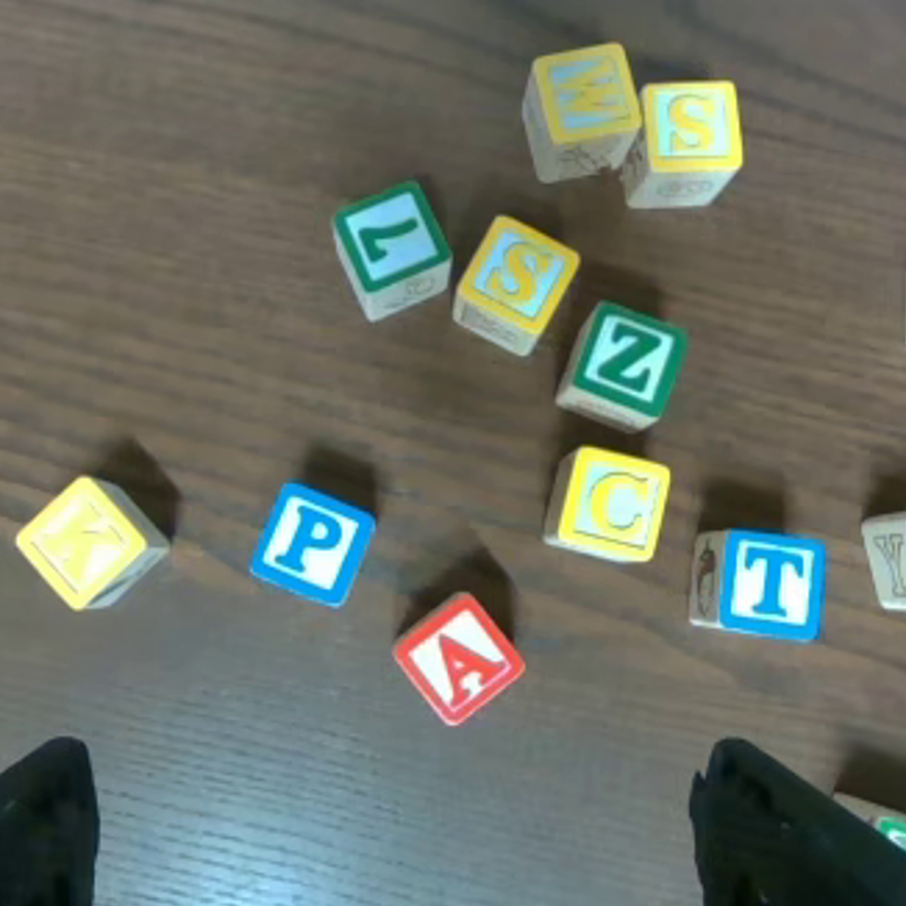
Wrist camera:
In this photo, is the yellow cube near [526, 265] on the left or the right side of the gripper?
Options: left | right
right
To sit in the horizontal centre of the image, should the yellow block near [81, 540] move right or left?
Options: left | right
right
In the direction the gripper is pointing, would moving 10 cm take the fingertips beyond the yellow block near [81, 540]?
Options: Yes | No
No
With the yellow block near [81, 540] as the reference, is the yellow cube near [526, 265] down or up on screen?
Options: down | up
up
